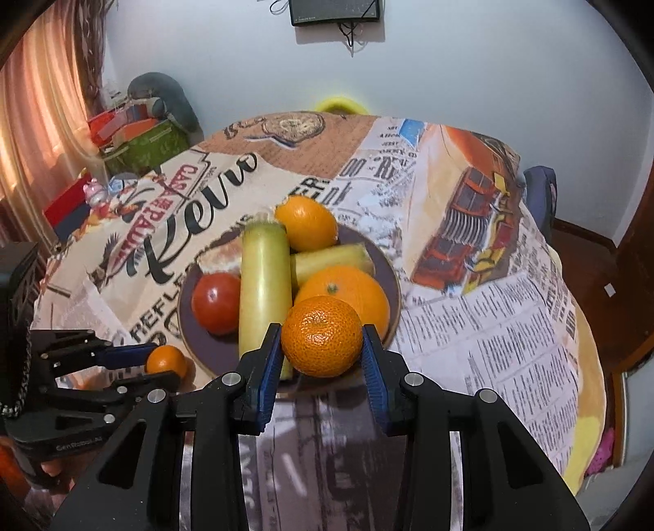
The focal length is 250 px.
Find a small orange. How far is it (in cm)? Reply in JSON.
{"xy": [321, 329], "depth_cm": 9.9}
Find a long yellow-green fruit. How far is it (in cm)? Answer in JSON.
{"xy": [266, 297], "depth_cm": 16.0}
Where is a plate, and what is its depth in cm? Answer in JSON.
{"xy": [214, 353], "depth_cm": 17.5}
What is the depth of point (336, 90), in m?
0.999
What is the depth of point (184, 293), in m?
0.206
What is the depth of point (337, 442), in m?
0.139
